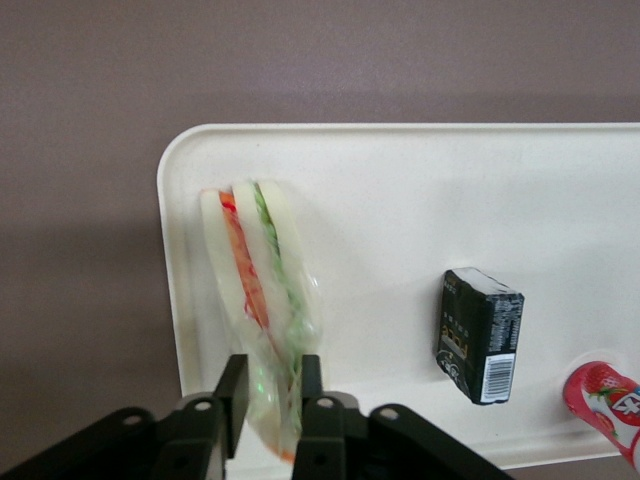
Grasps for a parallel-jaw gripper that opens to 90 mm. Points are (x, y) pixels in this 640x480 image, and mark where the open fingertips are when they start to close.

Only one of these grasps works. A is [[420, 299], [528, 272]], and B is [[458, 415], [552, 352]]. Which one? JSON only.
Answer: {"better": "A", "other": "slips"}

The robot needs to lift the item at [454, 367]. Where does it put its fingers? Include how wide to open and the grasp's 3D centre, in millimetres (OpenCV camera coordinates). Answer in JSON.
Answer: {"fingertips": [[419, 299], [524, 328]], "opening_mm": 81, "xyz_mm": [101, 46, 258]}

